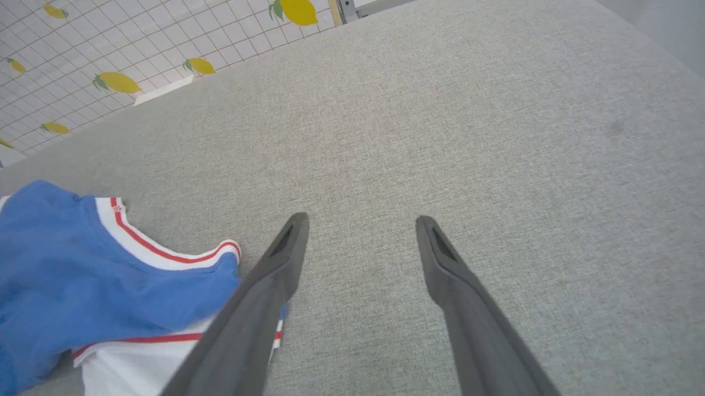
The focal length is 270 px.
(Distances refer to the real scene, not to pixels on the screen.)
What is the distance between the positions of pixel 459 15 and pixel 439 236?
291mm

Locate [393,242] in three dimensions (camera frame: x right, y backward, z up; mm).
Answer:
(26, -176, -30)

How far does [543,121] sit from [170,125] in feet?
1.200

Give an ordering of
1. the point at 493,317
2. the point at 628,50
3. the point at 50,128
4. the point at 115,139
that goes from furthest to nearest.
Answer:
the point at 50,128 → the point at 115,139 → the point at 628,50 → the point at 493,317

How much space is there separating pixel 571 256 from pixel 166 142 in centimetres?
36.1

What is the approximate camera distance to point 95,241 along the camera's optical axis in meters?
0.216

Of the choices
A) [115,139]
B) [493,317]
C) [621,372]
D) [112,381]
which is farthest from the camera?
[115,139]

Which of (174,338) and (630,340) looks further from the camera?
(174,338)

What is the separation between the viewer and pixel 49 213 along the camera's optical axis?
0.228 meters

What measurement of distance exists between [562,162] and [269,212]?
0.208m

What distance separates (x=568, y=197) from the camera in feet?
0.545

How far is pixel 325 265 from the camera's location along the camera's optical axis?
0.586 feet

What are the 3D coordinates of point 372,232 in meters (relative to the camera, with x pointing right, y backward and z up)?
(0.013, -0.182, -0.025)

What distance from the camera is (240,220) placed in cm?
21.1

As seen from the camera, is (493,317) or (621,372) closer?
(493,317)

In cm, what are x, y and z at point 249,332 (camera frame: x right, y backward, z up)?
(-2.5, -6.5, -3.3)

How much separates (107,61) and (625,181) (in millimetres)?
1107

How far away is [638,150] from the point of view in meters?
0.171

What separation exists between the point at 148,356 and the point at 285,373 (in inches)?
4.00

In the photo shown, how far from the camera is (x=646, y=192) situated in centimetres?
15.8

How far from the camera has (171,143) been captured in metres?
0.283

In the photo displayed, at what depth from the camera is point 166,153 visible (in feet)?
0.907
